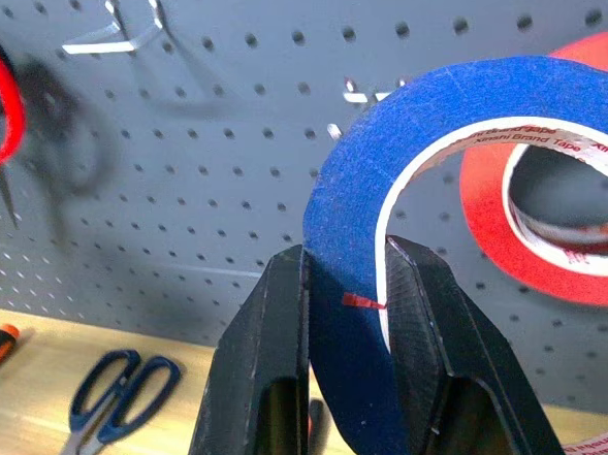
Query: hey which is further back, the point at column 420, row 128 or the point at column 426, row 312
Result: Looks like the point at column 420, row 128.
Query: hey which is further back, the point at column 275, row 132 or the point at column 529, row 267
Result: Looks like the point at column 275, row 132.
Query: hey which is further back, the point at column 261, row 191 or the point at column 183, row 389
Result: Looks like the point at column 183, row 389.
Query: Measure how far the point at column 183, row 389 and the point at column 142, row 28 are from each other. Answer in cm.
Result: The distance is about 26.9 cm.
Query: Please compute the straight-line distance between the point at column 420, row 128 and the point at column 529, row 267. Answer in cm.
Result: It's about 13.9 cm.
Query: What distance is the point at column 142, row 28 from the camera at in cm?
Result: The camera is 22.1 cm from the point at column 142, row 28.
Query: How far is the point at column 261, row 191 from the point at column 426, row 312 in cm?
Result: That's roughly 20.0 cm.
